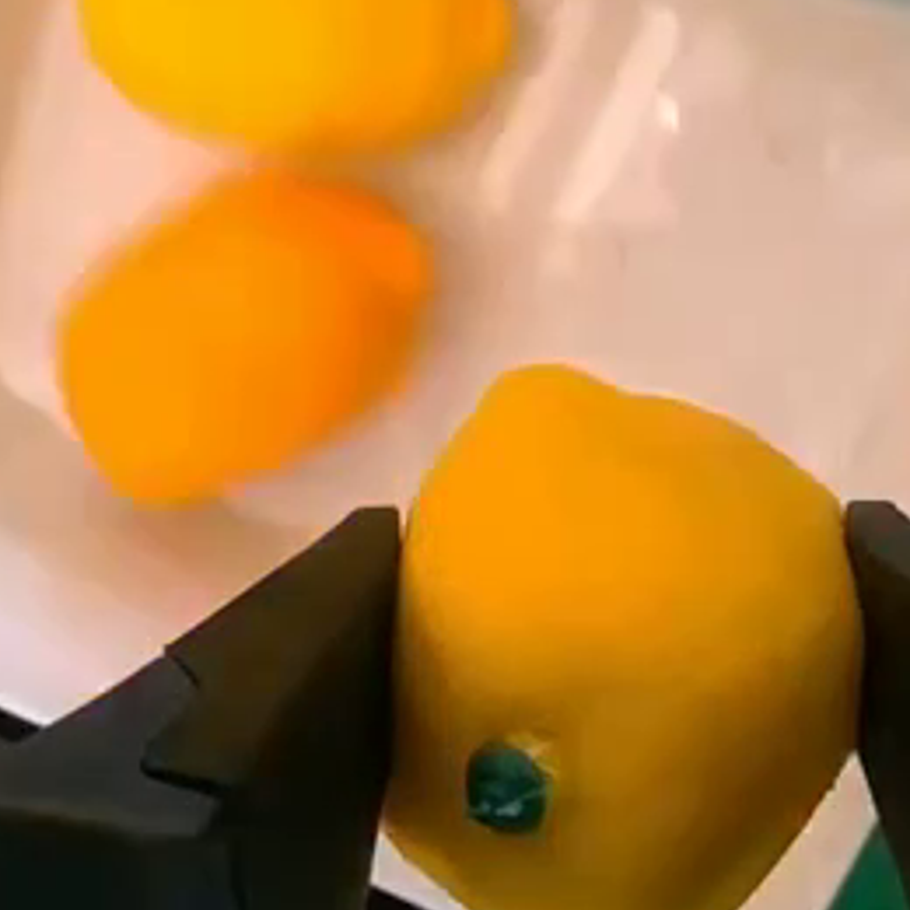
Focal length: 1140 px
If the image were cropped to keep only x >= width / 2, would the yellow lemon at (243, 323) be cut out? yes
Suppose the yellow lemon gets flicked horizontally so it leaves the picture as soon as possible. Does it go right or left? left
